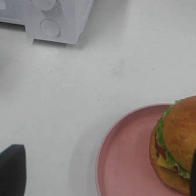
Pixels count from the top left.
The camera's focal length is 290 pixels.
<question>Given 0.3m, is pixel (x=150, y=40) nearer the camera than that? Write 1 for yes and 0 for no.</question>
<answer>0</answer>
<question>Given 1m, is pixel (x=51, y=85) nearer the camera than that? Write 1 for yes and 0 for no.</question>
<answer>1</answer>
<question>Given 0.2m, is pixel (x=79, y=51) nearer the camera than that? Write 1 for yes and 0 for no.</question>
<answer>0</answer>
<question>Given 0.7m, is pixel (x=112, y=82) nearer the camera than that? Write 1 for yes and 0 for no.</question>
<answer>1</answer>
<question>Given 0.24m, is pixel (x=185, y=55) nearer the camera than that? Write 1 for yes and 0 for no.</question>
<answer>0</answer>
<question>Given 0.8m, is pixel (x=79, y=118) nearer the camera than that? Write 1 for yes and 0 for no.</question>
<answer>1</answer>
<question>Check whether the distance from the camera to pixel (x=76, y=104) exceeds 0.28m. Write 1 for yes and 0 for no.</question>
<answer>1</answer>
